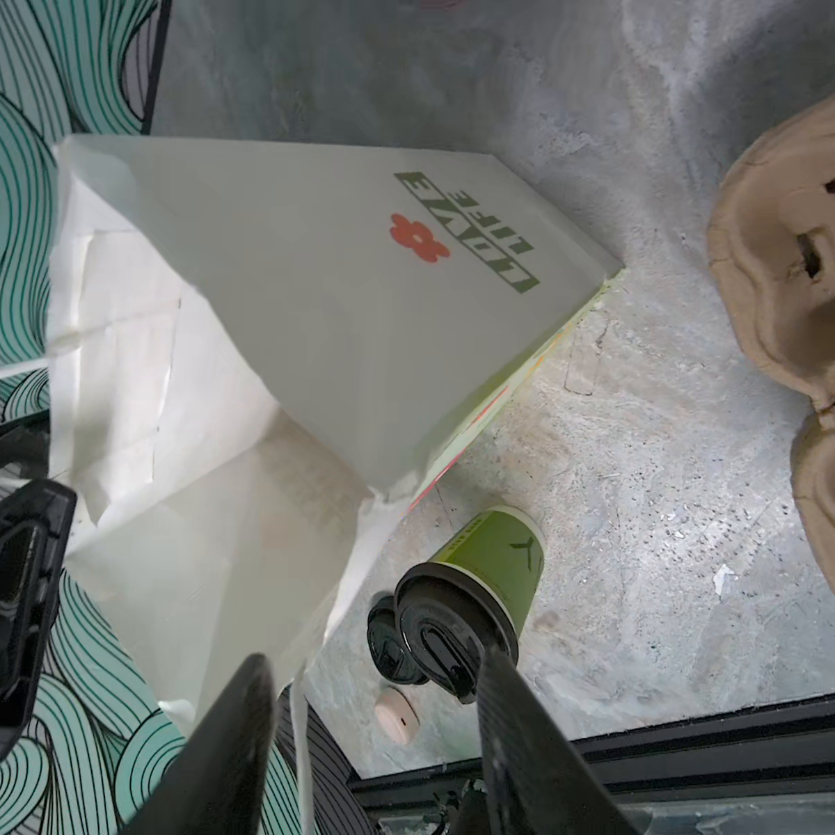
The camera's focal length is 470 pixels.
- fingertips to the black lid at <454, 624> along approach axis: 0.143 m
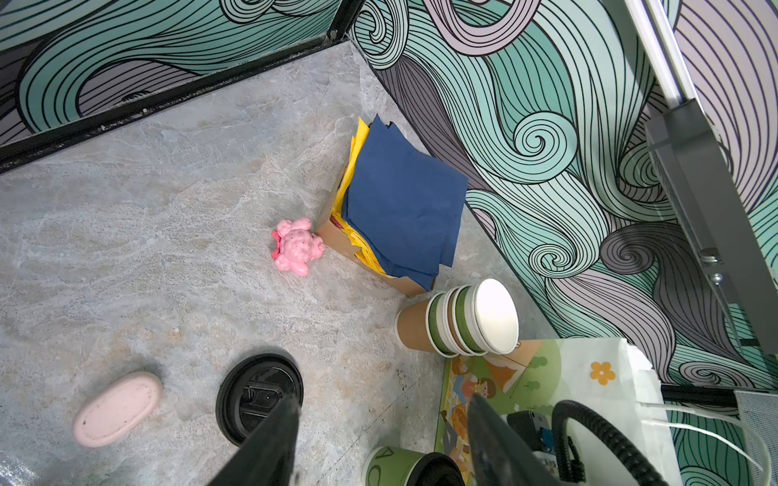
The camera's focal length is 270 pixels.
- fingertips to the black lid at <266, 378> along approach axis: 0.149 m
